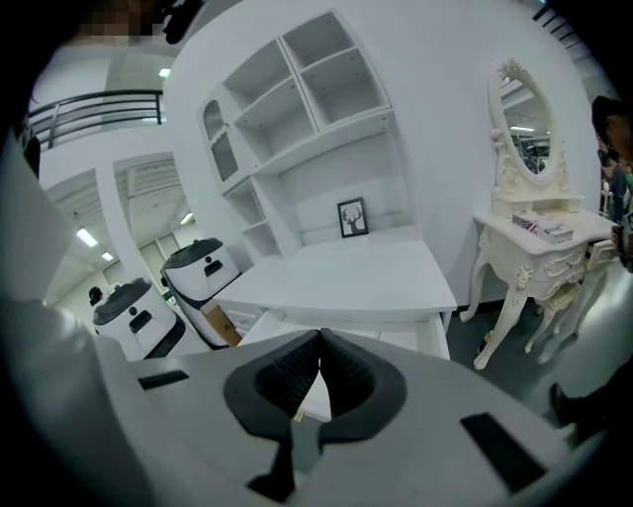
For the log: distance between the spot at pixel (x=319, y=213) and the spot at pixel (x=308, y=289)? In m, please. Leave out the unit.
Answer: 0.582
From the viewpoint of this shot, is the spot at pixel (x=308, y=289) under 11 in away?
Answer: nope
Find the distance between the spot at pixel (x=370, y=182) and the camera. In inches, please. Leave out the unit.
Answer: 29.8
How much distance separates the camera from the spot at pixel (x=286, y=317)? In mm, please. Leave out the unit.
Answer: 611
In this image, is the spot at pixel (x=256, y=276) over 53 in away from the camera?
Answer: nope
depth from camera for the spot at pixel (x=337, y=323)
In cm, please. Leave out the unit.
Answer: 49.9
